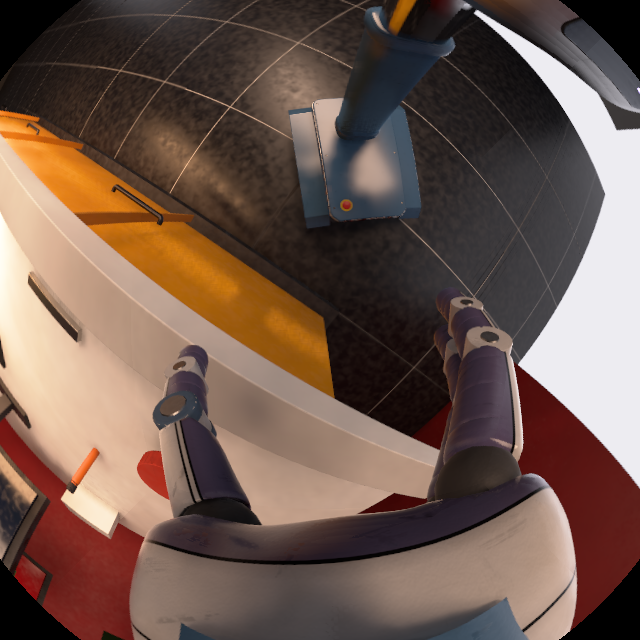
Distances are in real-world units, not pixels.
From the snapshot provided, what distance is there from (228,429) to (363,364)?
1.258 meters

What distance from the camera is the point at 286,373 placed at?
0.845 feet

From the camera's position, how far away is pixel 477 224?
1135 millimetres

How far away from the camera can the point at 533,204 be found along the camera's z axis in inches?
41.95

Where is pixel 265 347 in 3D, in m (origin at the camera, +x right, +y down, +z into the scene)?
(-0.143, 0.072, 0.620)

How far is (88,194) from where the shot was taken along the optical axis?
1.716ft

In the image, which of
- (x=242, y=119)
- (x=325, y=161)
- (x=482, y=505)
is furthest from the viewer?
(x=242, y=119)

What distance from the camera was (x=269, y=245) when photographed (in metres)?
1.160

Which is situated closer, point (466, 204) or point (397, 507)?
point (466, 204)

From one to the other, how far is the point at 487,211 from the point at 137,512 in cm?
221.9

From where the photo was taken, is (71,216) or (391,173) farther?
(391,173)

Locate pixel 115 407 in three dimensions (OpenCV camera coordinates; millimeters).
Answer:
(-347, 149, 285)

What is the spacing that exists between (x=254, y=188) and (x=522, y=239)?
5.598 feet

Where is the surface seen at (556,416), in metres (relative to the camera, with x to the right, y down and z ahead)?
(1.300, 0.531, 0.785)

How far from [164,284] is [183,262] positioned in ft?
0.649

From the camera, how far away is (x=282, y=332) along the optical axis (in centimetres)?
76.5

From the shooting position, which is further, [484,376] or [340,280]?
[340,280]

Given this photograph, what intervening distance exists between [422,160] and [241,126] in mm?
971

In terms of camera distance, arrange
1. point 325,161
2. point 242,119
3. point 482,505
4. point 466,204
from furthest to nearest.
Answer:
point 466,204, point 242,119, point 325,161, point 482,505

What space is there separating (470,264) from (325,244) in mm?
876

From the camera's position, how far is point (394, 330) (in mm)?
1353

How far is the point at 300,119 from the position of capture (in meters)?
0.768

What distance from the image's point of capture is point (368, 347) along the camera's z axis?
1385 millimetres
